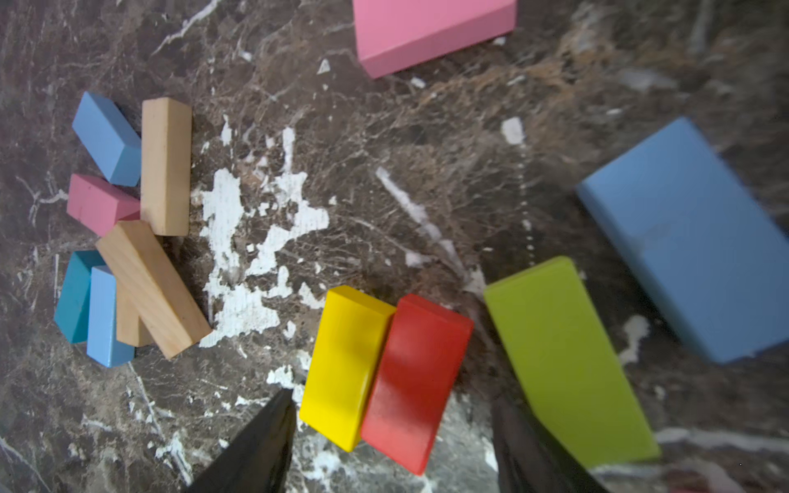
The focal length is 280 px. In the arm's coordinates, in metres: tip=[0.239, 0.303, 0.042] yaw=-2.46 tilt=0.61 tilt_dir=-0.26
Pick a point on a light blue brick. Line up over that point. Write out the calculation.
Light blue brick: at (108, 136)
Where the gripper would land: (408, 384)
Gap right in the image ≈ -0.205 m
Gap up in the image ≈ 0.119 m
Image right, in the arm's axes = (cos(yaw), sin(yaw)) = (cos(-2.46), sin(-2.46)) = (-0.777, -0.630)
Image up, in the arm's axes = (-sin(yaw), cos(yaw)) = (0.630, -0.777)
Move = gap right × image right + gap up × image up = -0.205 × (-0.777, -0.630) + 0.119 × (0.630, -0.777) = (0.234, 0.037) m
New position = tip + move = (0.239, 0.303) + (0.234, 0.037) = (0.473, 0.340) m
Distance to move = √(0.234² + 0.037²) = 0.237 m
Lined up before the move (within 0.02 m)? 0.237 ≥ 0.02, so no
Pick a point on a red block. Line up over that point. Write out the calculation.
Red block: at (423, 355)
Where the gripper would land: (408, 384)
Gap right in the image ≈ 0.006 m
Gap up in the image ≈ 0.012 m
Image right, in the arm's axes = (cos(yaw), sin(yaw)) = (cos(-2.46), sin(-2.46)) = (-0.777, -0.630)
Image up, in the arm's axes = (-sin(yaw), cos(yaw)) = (0.630, -0.777)
Move = gap right × image right + gap up × image up = 0.006 × (-0.777, -0.630) + 0.012 × (0.630, -0.777) = (0.003, -0.013) m
New position = tip + move = (0.239, 0.303) + (0.003, -0.013) = (0.242, 0.290) m
Distance to move = √(0.003² + (-0.013)²) = 0.013 m
Lined up before the move (within 0.02 m)? 0.013 < 0.02, so yes
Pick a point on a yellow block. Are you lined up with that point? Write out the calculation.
Yellow block: at (357, 317)
Where the gripper would land: (408, 384)
Gap right in the image ≈ -0.022 m
Gap up in the image ≈ 0.023 m
Image right, in the arm's axes = (cos(yaw), sin(yaw)) = (cos(-2.46), sin(-2.46)) = (-0.777, -0.630)
Image up, in the arm's axes = (-sin(yaw), cos(yaw)) = (0.630, -0.777)
Move = gap right × image right + gap up × image up = -0.022 × (-0.777, -0.630) + 0.023 × (0.630, -0.777) = (0.032, -0.004) m
New position = tip + move = (0.239, 0.303) + (0.032, -0.004) = (0.271, 0.299) m
Distance to move = √(0.032² + (-0.004)²) = 0.032 m
Lined up (within 0.02 m)? 0.032 ≥ 0.02, so no
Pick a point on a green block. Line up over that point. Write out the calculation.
Green block: at (557, 344)
Where the gripper would land: (408, 384)
Gap right in the image ≈ 0.051 m
Gap up in the image ≈ 0.022 m
Image right, in the arm's axes = (cos(yaw), sin(yaw)) = (cos(-2.46), sin(-2.46)) = (-0.777, -0.630)
Image up, in the arm's axes = (-sin(yaw), cos(yaw)) = (0.630, -0.777)
Move = gap right × image right + gap up × image up = 0.051 × (-0.777, -0.630) + 0.022 × (0.630, -0.777) = (-0.026, -0.049) m
New position = tip + move = (0.239, 0.303) + (-0.026, -0.049) = (0.213, 0.254) m
Distance to move = √((-0.026)² + (-0.049)²) = 0.055 m
Lined up before the move (within 0.02 m)? 0.055 ≥ 0.02, so no
